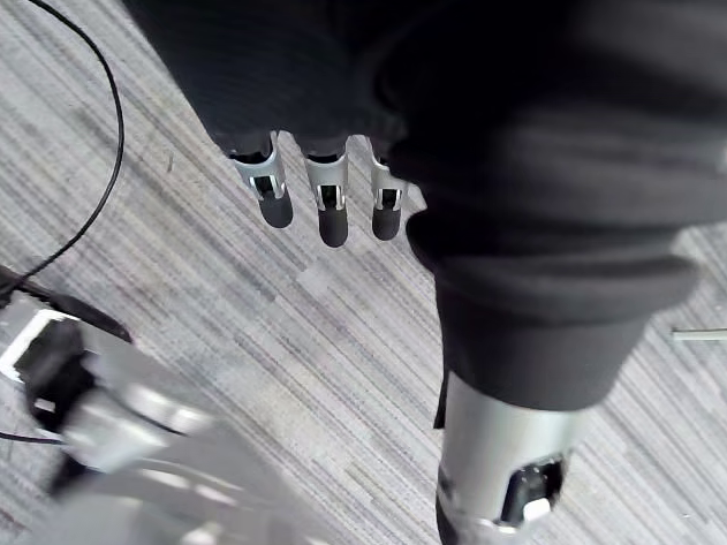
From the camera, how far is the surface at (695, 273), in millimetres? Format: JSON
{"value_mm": 67}

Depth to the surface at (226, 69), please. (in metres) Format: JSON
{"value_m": 0.080}

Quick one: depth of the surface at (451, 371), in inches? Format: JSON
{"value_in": 3.1}

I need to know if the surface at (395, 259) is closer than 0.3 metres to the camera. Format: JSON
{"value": false}

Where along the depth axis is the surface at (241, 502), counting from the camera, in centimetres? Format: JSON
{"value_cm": 23.6}

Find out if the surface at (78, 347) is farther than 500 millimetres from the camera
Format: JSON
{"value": false}

